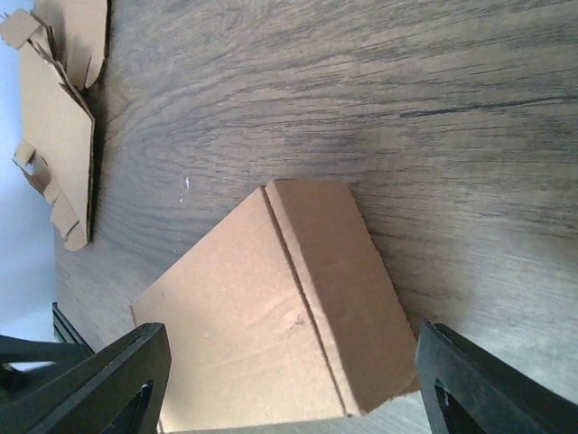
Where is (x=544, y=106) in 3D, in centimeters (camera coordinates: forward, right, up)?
(11.6, 8.5, 3.7)

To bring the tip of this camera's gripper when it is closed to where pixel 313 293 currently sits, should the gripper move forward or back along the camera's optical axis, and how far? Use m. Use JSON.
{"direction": "forward", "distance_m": 0.031}

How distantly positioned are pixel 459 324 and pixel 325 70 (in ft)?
0.439

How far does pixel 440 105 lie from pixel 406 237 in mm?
56

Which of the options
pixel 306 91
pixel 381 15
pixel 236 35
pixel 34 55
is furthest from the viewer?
pixel 34 55

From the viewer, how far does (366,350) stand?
0.422 ft

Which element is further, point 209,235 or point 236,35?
point 236,35

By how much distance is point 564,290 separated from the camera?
115 millimetres

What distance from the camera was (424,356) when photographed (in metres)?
0.094

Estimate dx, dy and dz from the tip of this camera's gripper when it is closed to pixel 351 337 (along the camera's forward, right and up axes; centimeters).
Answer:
(3.2, 2.2, -0.9)

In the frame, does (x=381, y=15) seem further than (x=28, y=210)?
No

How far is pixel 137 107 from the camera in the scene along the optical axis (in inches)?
13.78

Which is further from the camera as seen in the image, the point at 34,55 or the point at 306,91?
the point at 34,55

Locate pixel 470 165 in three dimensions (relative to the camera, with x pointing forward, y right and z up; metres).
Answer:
(0.133, 0.070, 0.019)

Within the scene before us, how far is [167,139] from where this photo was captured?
30.9 centimetres

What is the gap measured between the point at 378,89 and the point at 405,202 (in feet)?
0.174

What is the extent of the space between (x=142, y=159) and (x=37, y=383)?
20.6 centimetres

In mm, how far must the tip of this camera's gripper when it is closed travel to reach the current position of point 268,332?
51

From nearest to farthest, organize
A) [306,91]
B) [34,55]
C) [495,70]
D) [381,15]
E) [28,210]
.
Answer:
1. [495,70]
2. [381,15]
3. [306,91]
4. [34,55]
5. [28,210]

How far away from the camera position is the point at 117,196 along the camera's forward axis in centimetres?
40.6

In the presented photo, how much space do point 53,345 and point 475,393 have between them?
0.826ft

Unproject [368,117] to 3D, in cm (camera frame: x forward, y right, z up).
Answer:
(16.3, 3.8, 4.6)

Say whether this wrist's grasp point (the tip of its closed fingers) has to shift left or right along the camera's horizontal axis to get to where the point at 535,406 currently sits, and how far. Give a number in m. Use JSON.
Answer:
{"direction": "right", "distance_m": 0.038}

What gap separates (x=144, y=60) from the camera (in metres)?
0.333

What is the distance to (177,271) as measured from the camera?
20.0 centimetres

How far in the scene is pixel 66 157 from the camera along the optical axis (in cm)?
51.0

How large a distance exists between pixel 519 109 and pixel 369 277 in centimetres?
8.3
